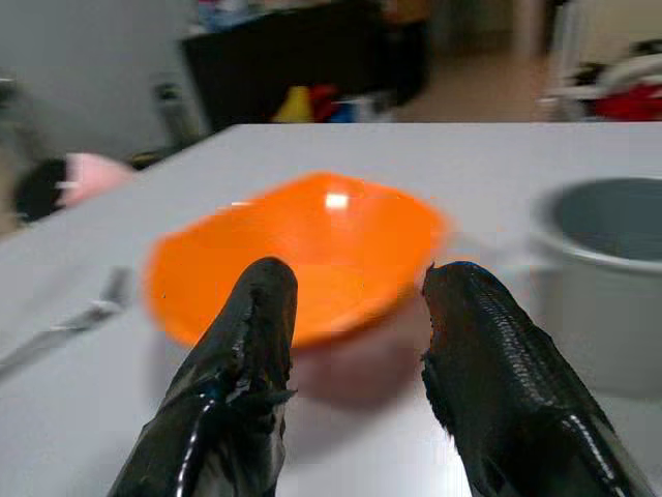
The distance between the lens and the cup at (595, 274) is 164 mm.
From where the picture was taken, pixel (471, 284) is about 82 mm away.
The range from the camera to pixel (383, 294) is 204 mm.
The distance between the lens and pixel (433, 351) is 89 mm.
Measured from the camera, the closer of pixel (167, 272) and pixel (560, 359) is pixel (560, 359).
Pixel (328, 215) sits 330 mm from the camera.
In this image, the depth of pixel (393, 403) is roughly 215 mm.
